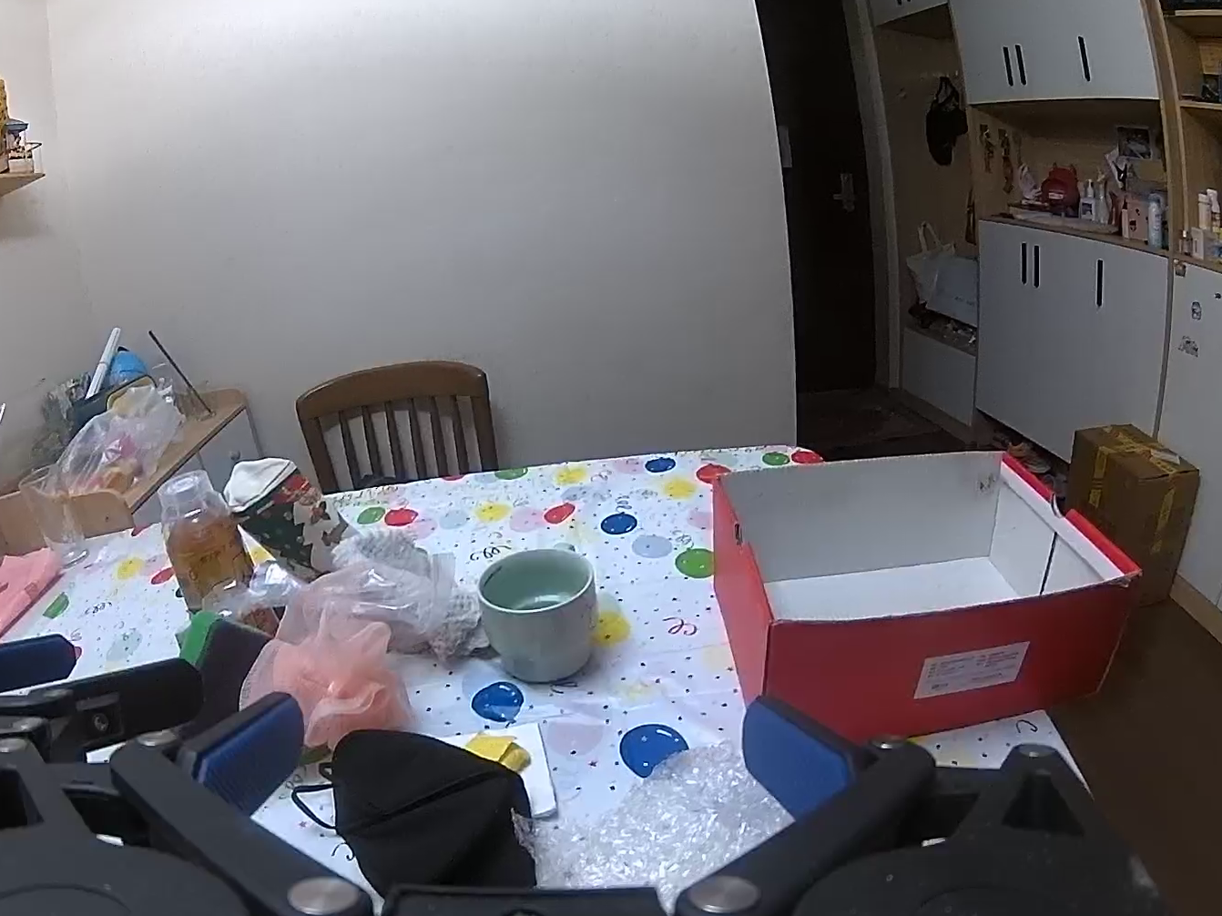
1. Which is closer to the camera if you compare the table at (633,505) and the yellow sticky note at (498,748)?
the yellow sticky note
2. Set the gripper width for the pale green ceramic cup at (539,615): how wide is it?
8.2cm
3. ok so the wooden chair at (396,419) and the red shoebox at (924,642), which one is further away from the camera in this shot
the wooden chair
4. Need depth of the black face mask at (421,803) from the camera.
39.3cm
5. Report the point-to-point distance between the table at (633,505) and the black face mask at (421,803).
44.4cm
